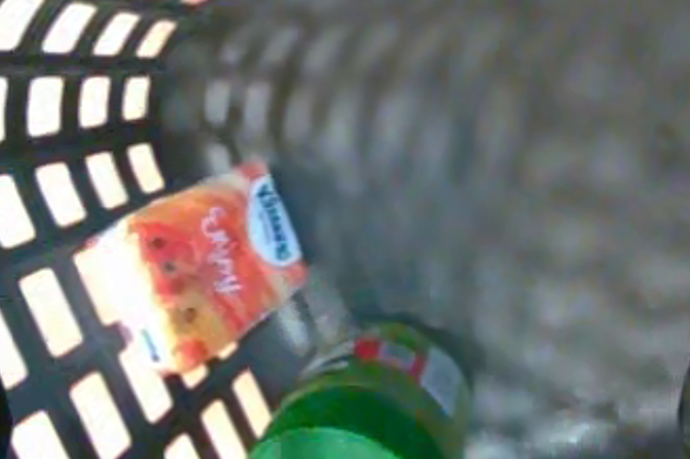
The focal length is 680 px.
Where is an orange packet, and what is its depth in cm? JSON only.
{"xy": [196, 260], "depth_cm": 22.4}
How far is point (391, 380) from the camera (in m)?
0.221
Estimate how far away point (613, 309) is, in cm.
24.8
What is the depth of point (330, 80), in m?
0.265
